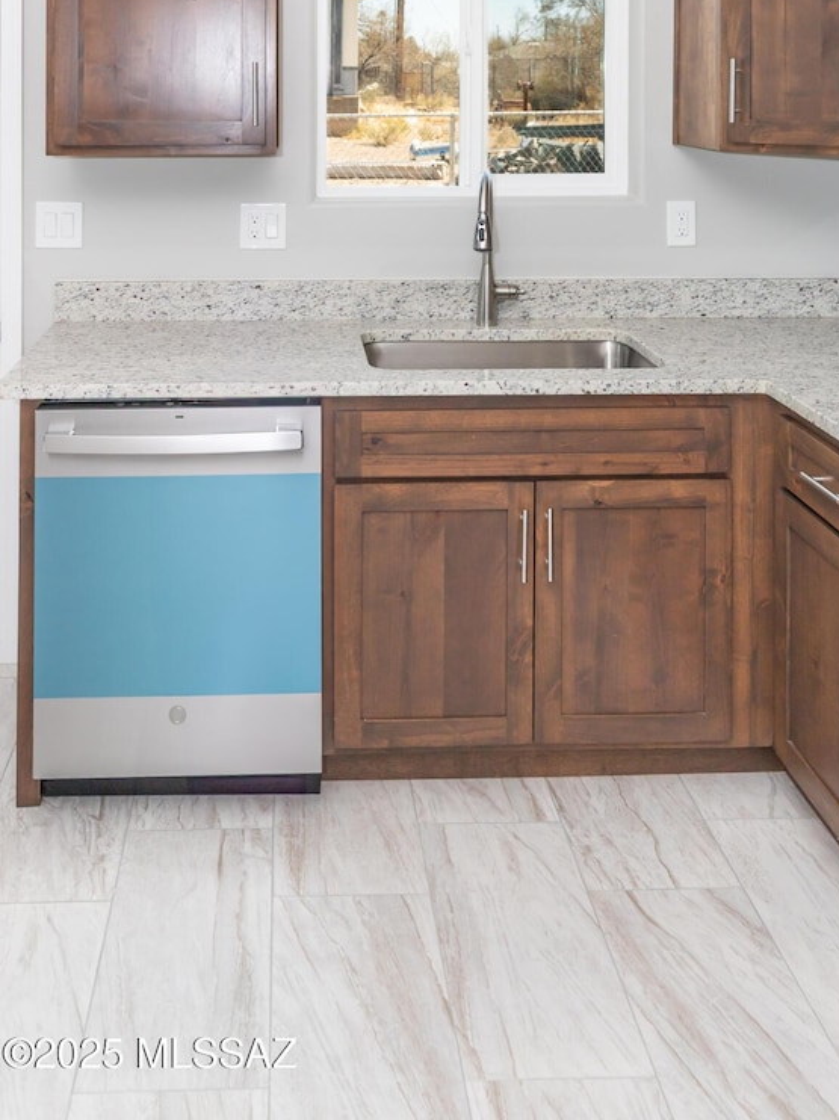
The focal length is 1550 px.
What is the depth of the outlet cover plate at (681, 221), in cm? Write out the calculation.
Edge pixels: (681, 200), (681, 247)
True span ≈ 11.8 cm
Span in the image = 247 - 200 = 47 px
Distance from the camera = focal length * true span / span in the image = 1550 * 11.8 / 47 = 389.1 cm
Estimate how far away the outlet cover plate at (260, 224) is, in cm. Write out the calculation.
Edge pixels: (239, 226), (286, 226)
True span ≈ 11.4 cm
Span in the image = 286 - 239 = 47 px
Distance from the camera = focal length * true span / span in the image = 1550 * 11.4 / 47 = 376.0 cm
